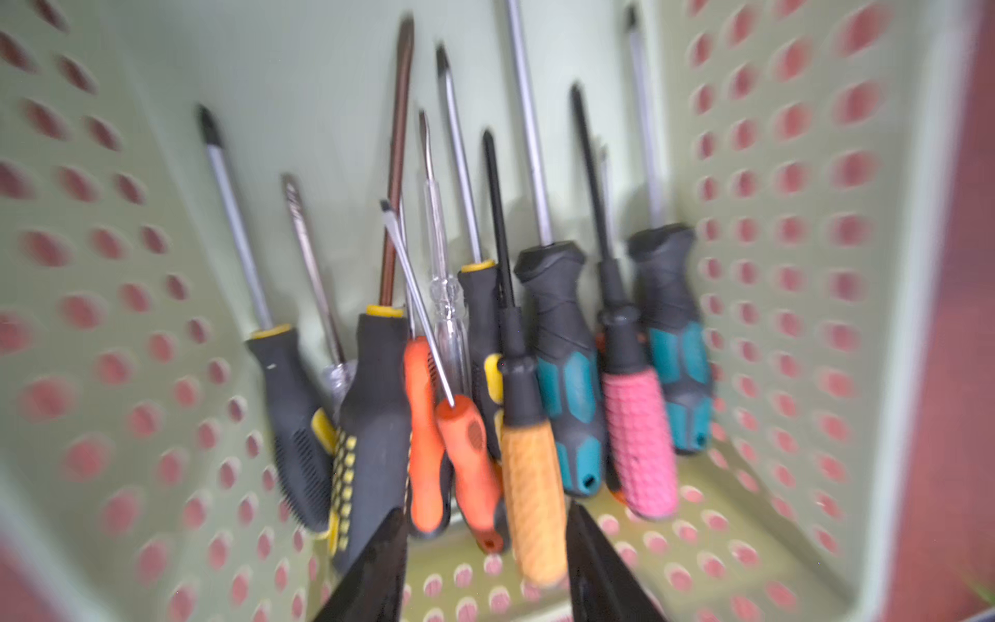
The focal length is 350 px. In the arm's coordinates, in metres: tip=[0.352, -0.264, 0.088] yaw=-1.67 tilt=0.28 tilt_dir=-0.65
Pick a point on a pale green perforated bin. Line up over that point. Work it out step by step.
Pale green perforated bin: pixel (806, 98)
Going straight down, the gripper lands at: (474, 418)
Offset right in the picture: about 0.092 m
Offset up in the picture: about 0.104 m
Picture right, in the arm's axes = (cos(yaw), sin(yaw)) = (cos(-1.67), sin(-1.67)) = (-0.099, -0.995)
Picture up, in the arm's axes = (-sin(yaw), cos(yaw)) = (0.995, -0.099)
Move = offset right * picture right + offset up * picture up = 0.092 * (-0.099, -0.995) + 0.104 * (0.995, -0.099) = (0.094, -0.102) m
New position = tip + move = (0.352, -0.264) + (0.094, -0.102) = (0.446, -0.366) m
Distance to move = sqrt(0.094^2 + (-0.102)^2) = 0.139 m
Lined up before the move (within 0.02 m)? 0.139 >= 0.02, so no
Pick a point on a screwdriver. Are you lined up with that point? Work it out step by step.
Screwdriver: pixel (547, 268)
Going straight down, the gripper lands at: (474, 418)
Offset right in the picture: about 0.030 m
Offset up in the picture: about 0.056 m
Picture right, in the arm's axes = (cos(yaw), sin(yaw)) = (cos(-1.67), sin(-1.67)) = (-0.099, -0.995)
Picture up, in the arm's axes = (-sin(yaw), cos(yaw)) = (0.995, -0.099)
Move = offset right * picture right + offset up * picture up = 0.030 * (-0.099, -0.995) + 0.056 * (0.995, -0.099) = (0.053, -0.035) m
New position = tip + move = (0.352, -0.264) + (0.053, -0.035) = (0.405, -0.299) m
Distance to move = sqrt(0.053^2 + (-0.035)^2) = 0.064 m
Lined up (within 0.02 m)? 0.064 >= 0.02, so no
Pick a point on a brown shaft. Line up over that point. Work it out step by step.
Brown shaft: pixel (406, 37)
Going straight down, the gripper lands at: (474, 418)
Offset right in the picture: about -0.021 m
Offset up in the picture: about 0.133 m
Picture right, in the arm's axes = (cos(yaw), sin(yaw)) = (cos(-1.67), sin(-1.67)) = (-0.099, -0.995)
Picture up, in the arm's axes = (-sin(yaw), cos(yaw)) = (0.995, -0.099)
Move = offset right * picture right + offset up * picture up = -0.021 * (-0.099, -0.995) + 0.133 * (0.995, -0.099) = (0.134, 0.008) m
New position = tip + move = (0.352, -0.264) + (0.134, 0.008) = (0.486, -0.256) m
Distance to move = sqrt(0.134^2 + 0.008^2) = 0.134 m
Lined up before the move (within 0.02 m)? 0.134 >= 0.02, so no
